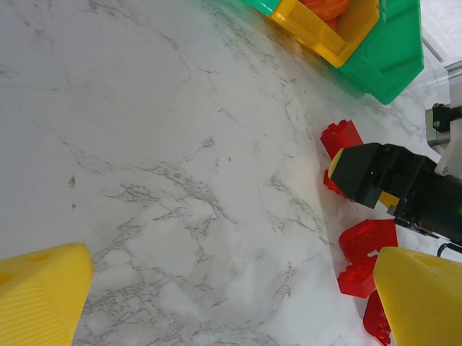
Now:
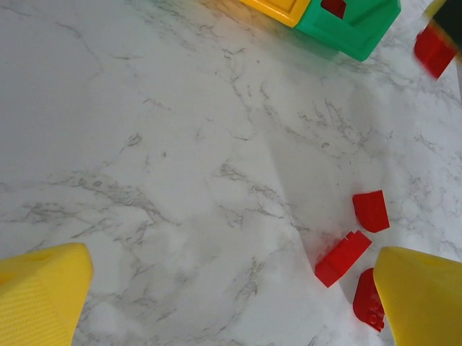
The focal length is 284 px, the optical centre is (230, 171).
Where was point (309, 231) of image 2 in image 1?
[333, 246]
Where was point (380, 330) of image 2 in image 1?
[386, 345]
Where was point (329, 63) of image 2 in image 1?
[357, 102]
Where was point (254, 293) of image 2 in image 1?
[287, 295]
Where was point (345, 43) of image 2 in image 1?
[375, 88]
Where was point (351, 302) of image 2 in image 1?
[361, 317]
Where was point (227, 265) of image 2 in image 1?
[269, 266]
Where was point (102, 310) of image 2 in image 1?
[170, 289]
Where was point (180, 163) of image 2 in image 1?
[241, 169]
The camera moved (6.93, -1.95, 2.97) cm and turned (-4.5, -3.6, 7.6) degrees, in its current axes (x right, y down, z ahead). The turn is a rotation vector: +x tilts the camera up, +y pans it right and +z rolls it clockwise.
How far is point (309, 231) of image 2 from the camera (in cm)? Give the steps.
Same point in image 1: (333, 246)
Lens distortion: small
With the camera's turn undone = (333, 246) rotated by (4.5, 3.6, -7.6) degrees = (360, 209)
Shift in x = 360 - 309 = 51 px
Pixels from centre = 360 - 230 = 130 px
Depth = (focal length * move right - pixels from centre * move ahead) / shift = (284 * 6.93 - 130 * 2.97) / 51 = (1968.12 - 386.1) / 51 = 1582.02 / 51 = 31.0 cm
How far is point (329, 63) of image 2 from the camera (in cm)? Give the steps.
Same point in image 1: (357, 102)
Lens distortion: small
With the camera's turn undone = (357, 102) rotated by (4.5, 3.6, -7.6) degrees = (370, 57)
Shift in x = 370 - 329 = 41 px
Pixels from centre = 370 - 230 = 140 px
Depth = (focal length * move right - pixels from centre * move ahead) / shift = (284 * 6.93 - 140 * 2.97) / 41 = (1968.12 - 415.8) / 41 = 1552.32 / 41 = 37.9 cm
